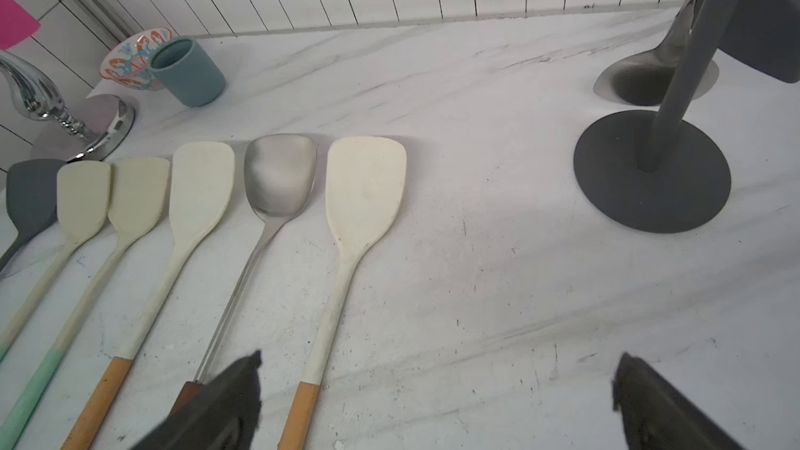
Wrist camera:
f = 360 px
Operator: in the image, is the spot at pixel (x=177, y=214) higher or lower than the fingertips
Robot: higher
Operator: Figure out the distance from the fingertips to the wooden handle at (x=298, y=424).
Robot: 26 cm
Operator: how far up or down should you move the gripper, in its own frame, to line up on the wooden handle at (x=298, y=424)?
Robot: 21 cm down
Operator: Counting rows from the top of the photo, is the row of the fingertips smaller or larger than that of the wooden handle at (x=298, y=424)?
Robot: smaller
